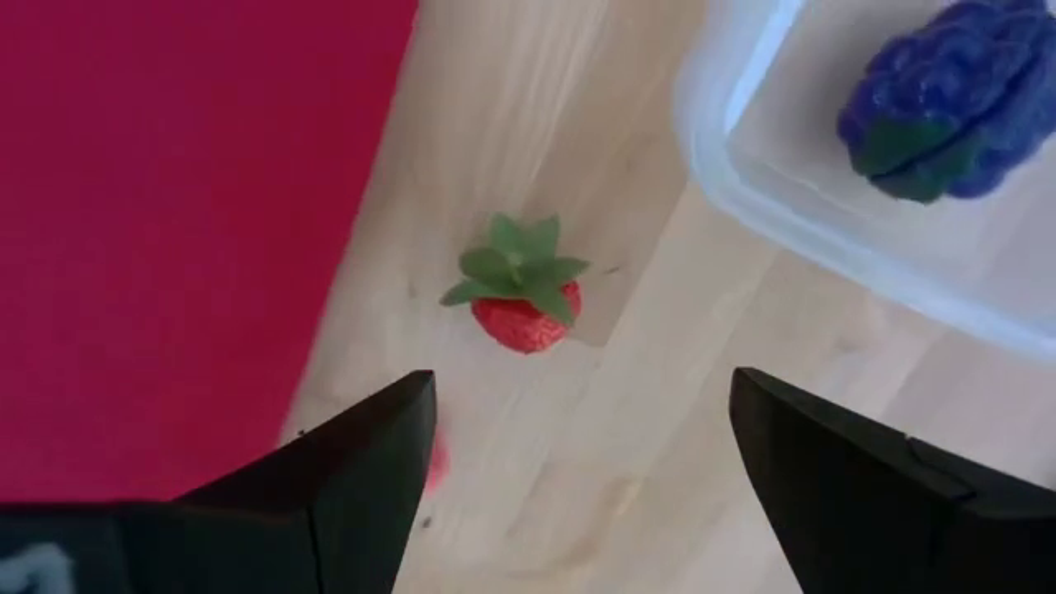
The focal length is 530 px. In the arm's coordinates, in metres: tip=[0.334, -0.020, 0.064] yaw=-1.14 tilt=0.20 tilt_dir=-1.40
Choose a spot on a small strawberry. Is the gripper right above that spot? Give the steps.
Small strawberry: pixel (518, 287)
Where the gripper would land: (536, 300)
Offset right in the picture: about -0.005 m
Offset up in the picture: about 0.002 m
Picture right, in the arm's axes = (cos(yaw), sin(yaw)) = (cos(-1.14), sin(-1.14)) = (0.418, -0.909)
Picture up, in the arm's axes = (-sin(yaw), cos(yaw)) = (0.909, 0.418)
Move = offset right * picture right + offset up * picture up = -0.005 * (0.418, -0.909) + 0.002 * (0.909, 0.418) = (0.000, 0.005) m
Goal = tip + move = (0.334, -0.020) + (0.000, 0.005) = (0.334, -0.015) m
Length of the move = sqrt(0.000^2 + 0.005^2) = 0.005 m
Lined up (within 0.02 m)? 0.005 < 0.02, so yes
